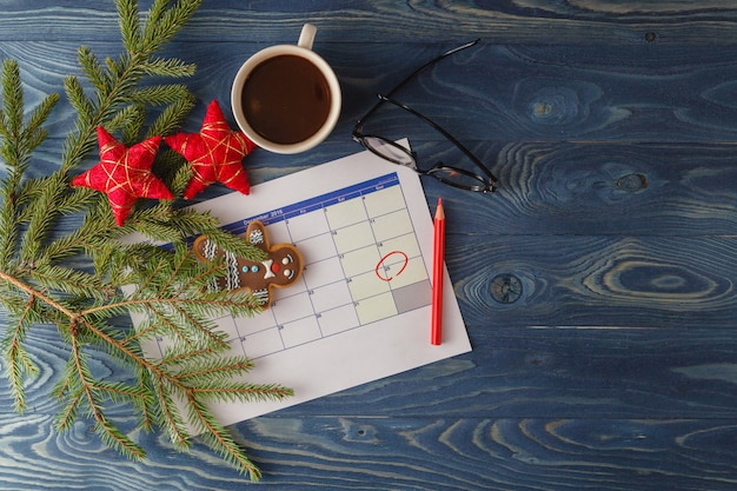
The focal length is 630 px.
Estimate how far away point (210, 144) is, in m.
0.776
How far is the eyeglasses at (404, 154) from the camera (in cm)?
81.5
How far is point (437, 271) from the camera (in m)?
0.819
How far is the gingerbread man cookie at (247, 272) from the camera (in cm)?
81.8
